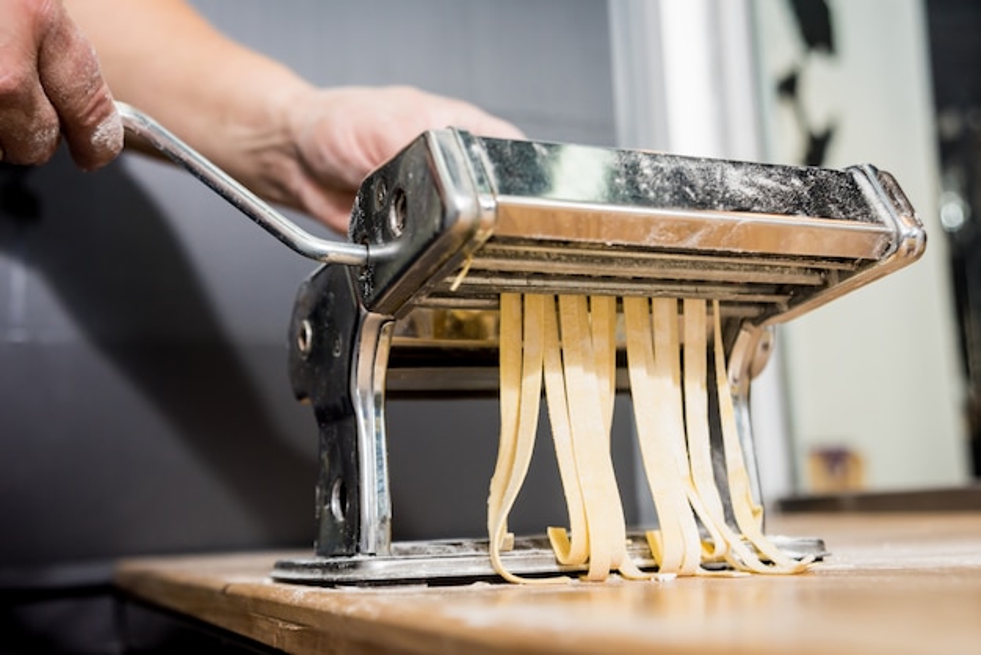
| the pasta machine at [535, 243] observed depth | 517 millimetres |
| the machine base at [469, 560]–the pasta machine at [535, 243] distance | 109 millimetres |
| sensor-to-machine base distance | 541 millimetres |
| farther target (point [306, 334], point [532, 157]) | point [306, 334] |
